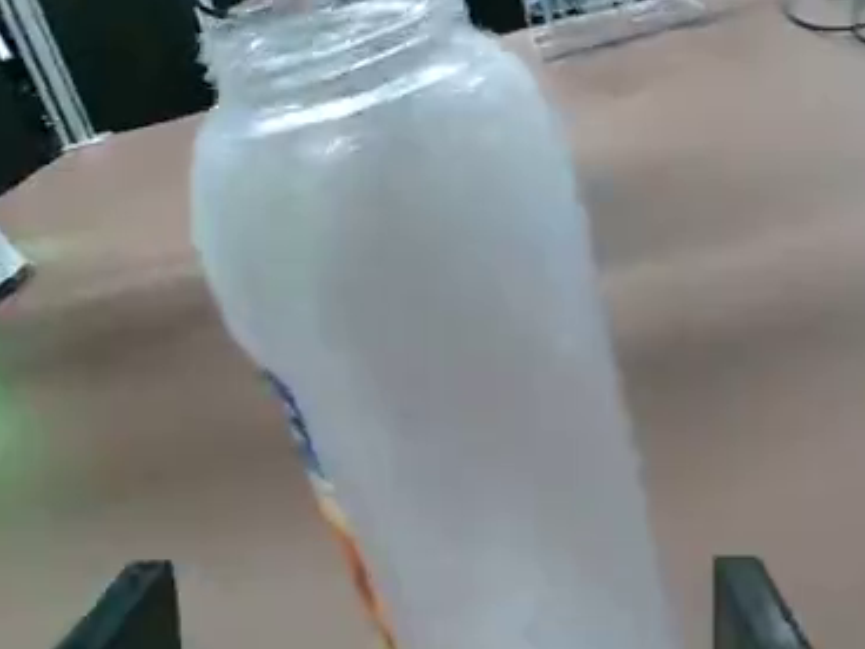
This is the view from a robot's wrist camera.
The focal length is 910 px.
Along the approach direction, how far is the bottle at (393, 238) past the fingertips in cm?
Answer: 2.6 centimetres
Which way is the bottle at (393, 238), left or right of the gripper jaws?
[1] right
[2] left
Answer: 2
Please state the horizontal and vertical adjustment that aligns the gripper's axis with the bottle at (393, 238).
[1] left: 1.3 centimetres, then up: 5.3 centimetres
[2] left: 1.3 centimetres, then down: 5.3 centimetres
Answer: 1
